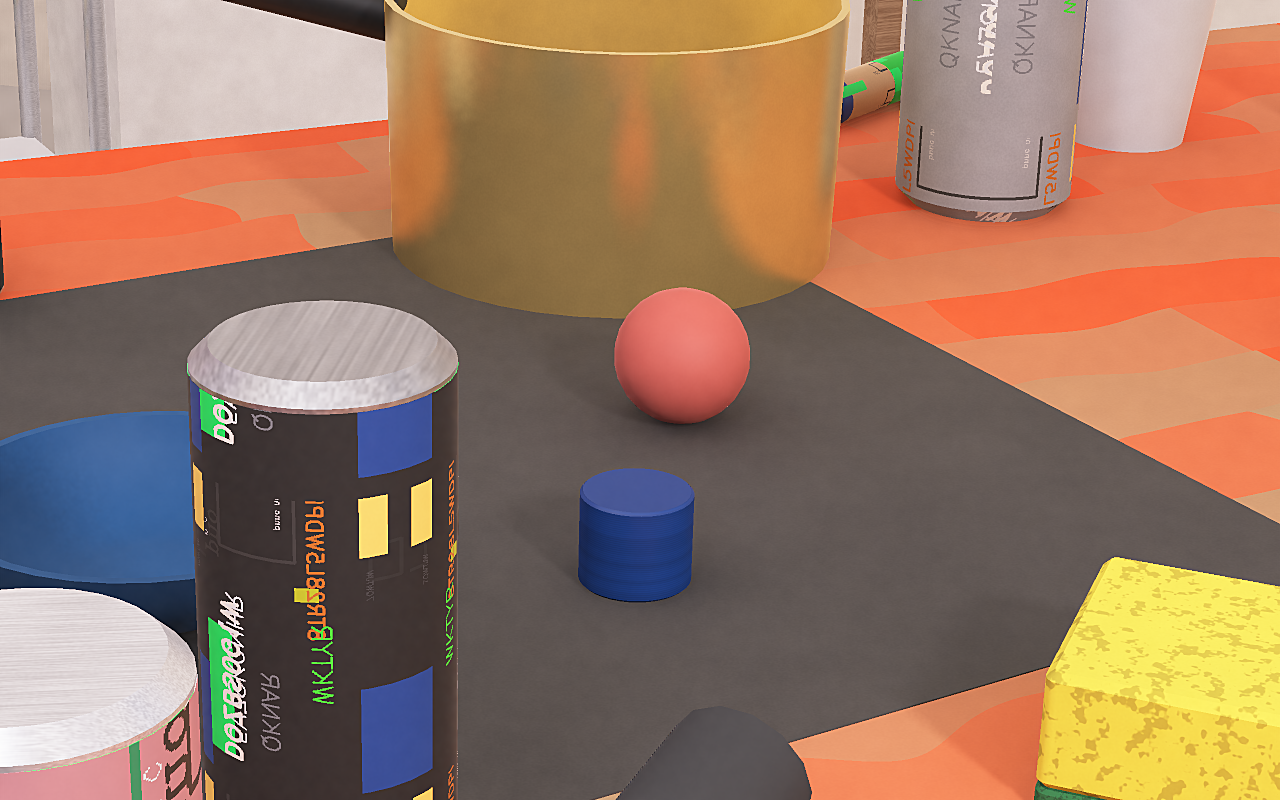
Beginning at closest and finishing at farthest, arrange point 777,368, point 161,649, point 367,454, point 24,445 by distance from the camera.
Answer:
1. point 161,649
2. point 367,454
3. point 24,445
4. point 777,368

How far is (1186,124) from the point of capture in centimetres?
114.2

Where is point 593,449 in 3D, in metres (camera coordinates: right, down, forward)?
(-0.014, 0.015, 0.810)

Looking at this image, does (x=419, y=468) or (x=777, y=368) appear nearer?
(x=419, y=468)

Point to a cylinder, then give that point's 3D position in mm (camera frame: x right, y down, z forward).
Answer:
[635, 535], at (-1, 36, 705)

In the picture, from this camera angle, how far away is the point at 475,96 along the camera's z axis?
0.90m

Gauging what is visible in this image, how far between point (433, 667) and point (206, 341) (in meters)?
0.08

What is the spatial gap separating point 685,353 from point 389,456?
0.31 meters

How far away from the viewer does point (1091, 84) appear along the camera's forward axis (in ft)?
3.68

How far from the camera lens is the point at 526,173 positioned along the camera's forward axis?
0.90 meters

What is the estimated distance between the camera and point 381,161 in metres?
1.08

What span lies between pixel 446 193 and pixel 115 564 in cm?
25.1

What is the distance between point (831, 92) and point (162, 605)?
14.82 inches

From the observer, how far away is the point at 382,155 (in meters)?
1.09

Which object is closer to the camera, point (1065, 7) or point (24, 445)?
point (24, 445)

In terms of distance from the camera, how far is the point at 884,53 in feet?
10.08

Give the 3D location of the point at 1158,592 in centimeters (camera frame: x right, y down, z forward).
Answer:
(12.7, 4.7, 64.6)

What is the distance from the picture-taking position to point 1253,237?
102.5cm
